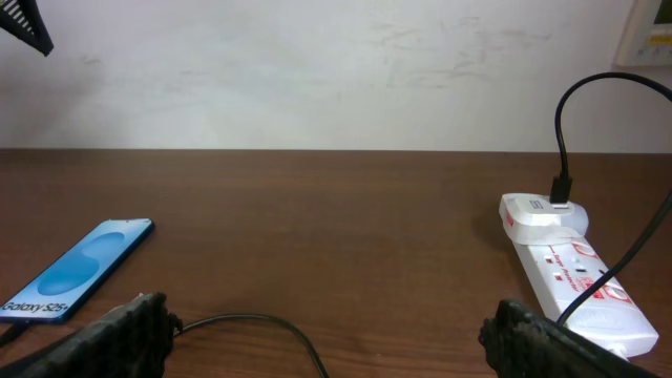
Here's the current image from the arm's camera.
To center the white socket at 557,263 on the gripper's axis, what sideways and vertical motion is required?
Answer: 204 millimeters to the right; 120 millimeters down
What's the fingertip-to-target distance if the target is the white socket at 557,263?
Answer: approximately 299 millimeters
